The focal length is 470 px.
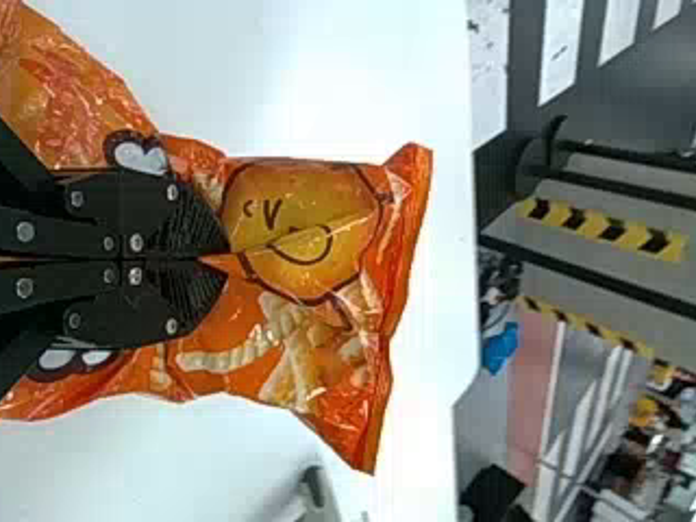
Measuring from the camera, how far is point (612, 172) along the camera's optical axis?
9.095ft

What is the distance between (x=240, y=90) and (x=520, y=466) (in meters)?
5.183

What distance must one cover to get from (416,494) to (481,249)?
5.451ft

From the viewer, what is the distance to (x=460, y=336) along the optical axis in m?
0.733

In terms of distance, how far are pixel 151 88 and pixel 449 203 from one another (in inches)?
14.79

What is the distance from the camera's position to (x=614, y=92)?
3001mm

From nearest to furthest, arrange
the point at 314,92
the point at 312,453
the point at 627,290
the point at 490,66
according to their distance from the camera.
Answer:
1. the point at 314,92
2. the point at 312,453
3. the point at 627,290
4. the point at 490,66

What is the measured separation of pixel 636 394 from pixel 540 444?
5776 millimetres

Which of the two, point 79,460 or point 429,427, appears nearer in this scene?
point 79,460

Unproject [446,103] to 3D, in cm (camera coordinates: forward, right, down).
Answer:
(51.2, 11.0, -17.4)

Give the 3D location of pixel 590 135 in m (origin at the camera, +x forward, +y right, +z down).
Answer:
(2.946, 1.572, -0.812)

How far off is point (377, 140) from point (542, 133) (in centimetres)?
229.3

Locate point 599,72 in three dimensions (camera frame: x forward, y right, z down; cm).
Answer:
(271.4, 150.6, -113.0)

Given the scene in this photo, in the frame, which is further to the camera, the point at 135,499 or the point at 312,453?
the point at 312,453

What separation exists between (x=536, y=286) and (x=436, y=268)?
229.5cm

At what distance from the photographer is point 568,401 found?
16.742ft

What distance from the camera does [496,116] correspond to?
204.5cm

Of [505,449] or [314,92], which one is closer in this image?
[314,92]

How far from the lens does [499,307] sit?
2.613 metres

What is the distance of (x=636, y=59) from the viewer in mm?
3108

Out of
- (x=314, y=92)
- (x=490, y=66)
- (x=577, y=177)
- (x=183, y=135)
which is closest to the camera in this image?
(x=183, y=135)

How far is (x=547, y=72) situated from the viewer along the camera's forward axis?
2246mm

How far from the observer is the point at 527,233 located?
255.2cm
